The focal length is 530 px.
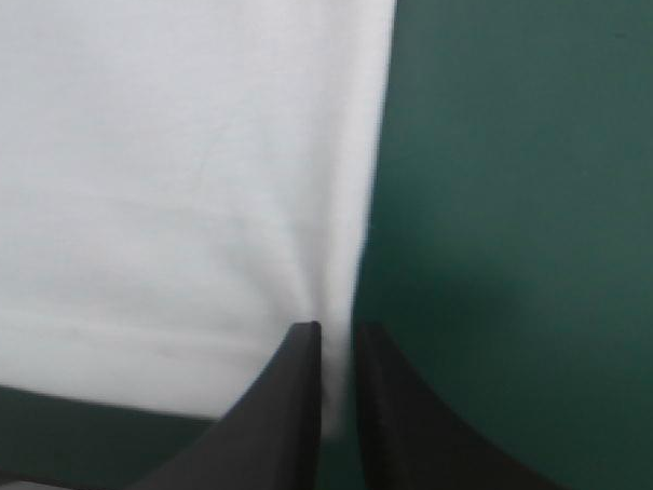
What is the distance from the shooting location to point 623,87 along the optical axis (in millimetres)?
169

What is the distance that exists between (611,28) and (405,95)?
6.8 cm

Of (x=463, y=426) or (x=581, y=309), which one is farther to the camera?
(x=581, y=309)

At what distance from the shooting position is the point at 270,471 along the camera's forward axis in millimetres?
67

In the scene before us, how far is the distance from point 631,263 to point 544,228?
0.029m

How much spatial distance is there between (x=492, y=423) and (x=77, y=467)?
0.143 metres

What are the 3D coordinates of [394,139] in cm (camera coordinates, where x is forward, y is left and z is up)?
(17.5, -2.3, 3.5)

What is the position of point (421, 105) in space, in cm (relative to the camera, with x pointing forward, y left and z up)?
(17.4, -3.1, 4.6)

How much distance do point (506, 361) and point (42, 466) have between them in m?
0.164

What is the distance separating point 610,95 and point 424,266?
8.0 cm

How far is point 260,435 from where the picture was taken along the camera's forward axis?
7.7 cm

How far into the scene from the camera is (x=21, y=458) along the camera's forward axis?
19.3 centimetres

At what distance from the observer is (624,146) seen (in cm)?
17.0

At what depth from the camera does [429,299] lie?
179mm

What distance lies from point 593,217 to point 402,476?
0.450ft

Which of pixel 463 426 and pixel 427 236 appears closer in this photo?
pixel 463 426

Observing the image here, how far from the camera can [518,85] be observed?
0.562ft

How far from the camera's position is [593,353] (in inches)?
6.97

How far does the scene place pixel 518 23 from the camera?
0.559 feet

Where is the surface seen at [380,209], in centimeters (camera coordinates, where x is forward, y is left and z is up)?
(17.7, -1.8, 1.2)
